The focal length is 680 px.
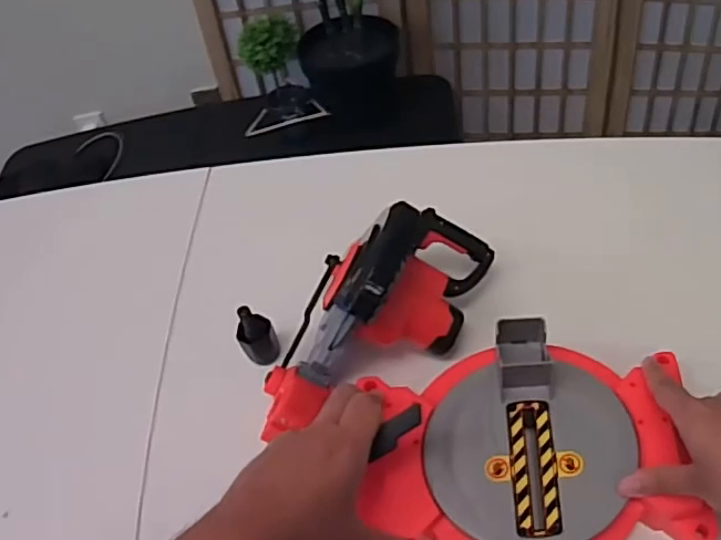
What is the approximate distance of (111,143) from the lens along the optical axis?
4.376 feet

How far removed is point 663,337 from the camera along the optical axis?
53.8cm

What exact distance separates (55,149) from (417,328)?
1160 millimetres

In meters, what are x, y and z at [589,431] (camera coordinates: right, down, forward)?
(0.160, 0.114, 0.451)

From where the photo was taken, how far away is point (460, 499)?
1.431 ft

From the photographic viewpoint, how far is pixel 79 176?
1.266 metres

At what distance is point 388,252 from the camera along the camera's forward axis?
47.2cm

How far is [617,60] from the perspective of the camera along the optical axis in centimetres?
126.6

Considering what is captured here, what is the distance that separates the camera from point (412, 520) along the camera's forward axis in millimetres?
435

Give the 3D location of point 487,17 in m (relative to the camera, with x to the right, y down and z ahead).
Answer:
(0.235, -0.498, 1.250)

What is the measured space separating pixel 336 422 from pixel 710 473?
0.767ft

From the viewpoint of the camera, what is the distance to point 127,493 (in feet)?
1.715

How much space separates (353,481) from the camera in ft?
1.278

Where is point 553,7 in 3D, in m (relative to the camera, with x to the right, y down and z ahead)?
(0.356, -0.516, 1.213)

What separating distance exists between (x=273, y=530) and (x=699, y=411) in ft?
0.887
